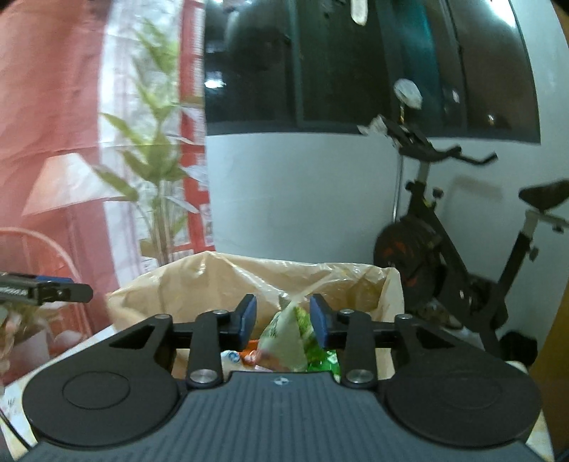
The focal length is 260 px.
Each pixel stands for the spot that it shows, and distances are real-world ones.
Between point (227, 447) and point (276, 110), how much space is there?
1.479 metres

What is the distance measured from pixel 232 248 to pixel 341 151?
76.8 cm

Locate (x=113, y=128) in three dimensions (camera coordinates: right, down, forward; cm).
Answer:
(-42.4, -26.8, 53.2)

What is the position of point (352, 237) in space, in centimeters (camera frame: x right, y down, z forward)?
(41.2, 1.9, 149.1)

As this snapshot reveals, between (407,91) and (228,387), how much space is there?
5.818 ft

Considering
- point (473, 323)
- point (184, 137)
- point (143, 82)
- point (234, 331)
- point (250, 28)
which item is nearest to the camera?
point (234, 331)

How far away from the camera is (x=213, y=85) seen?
1180 mm

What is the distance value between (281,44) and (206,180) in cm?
101.1

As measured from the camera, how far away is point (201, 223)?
86.3 centimetres

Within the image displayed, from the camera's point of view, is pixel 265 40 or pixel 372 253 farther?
pixel 372 253

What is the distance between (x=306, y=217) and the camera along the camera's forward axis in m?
1.352

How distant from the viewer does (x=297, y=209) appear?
4.351 ft

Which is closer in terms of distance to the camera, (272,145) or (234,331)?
(234,331)

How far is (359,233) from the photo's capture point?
4.938ft

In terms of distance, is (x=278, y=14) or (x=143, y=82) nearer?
(x=143, y=82)

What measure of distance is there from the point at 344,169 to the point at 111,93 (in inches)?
46.28

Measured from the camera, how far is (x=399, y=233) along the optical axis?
127.1 cm

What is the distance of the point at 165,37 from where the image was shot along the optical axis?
59.5 centimetres

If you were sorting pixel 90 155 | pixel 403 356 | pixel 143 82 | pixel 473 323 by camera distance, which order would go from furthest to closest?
pixel 473 323, pixel 143 82, pixel 90 155, pixel 403 356

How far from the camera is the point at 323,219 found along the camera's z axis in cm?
139.5

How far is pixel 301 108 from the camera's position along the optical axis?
134.6cm

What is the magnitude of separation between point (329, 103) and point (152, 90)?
1.101 metres

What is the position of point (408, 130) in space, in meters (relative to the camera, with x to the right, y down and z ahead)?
(0.628, -0.514, 1.131)
